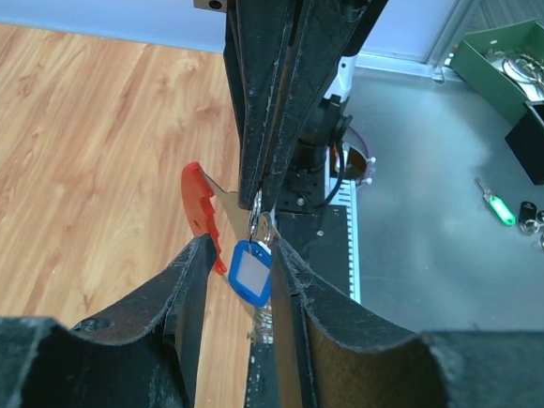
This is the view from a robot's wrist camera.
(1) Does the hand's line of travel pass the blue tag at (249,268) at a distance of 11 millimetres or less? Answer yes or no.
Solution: No
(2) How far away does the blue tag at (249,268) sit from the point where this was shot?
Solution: 167 millimetres
